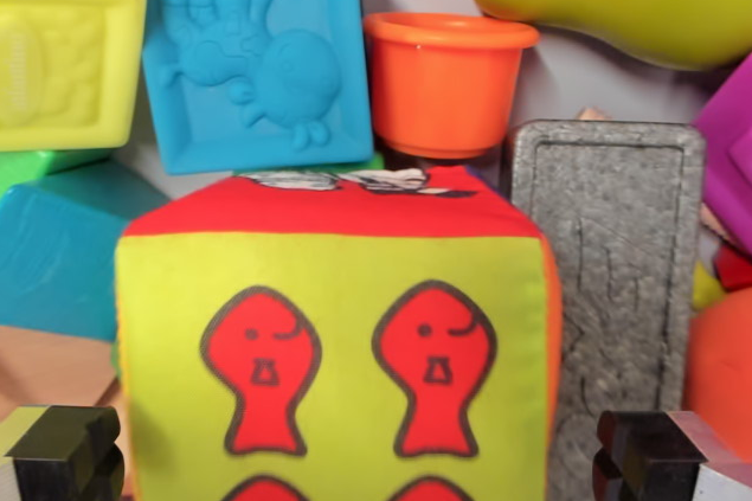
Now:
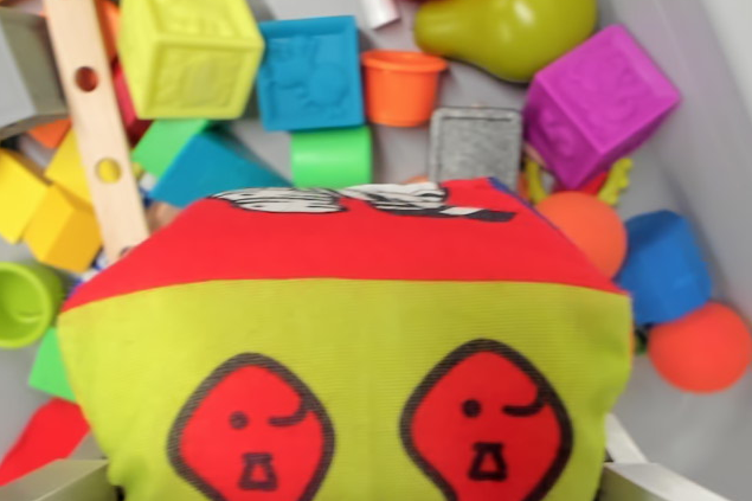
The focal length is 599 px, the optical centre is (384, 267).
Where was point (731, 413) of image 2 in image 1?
out of view
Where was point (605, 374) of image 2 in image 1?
moved
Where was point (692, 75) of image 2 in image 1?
out of view
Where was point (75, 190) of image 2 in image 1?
out of view
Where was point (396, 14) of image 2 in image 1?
out of view
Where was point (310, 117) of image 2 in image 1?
[262, 146]
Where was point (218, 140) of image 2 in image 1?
[86, 190]
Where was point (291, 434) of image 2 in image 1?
moved
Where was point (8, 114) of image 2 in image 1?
out of view
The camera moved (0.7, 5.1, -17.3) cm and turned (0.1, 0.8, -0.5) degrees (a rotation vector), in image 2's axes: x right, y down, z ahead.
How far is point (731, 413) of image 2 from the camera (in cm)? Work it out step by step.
In image 1: out of view, so can't triangulate
Depth ≈ 43.4 cm
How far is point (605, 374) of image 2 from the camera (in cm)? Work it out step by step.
In image 1: it moved, so can't triangulate
Depth ≈ 8.0 cm
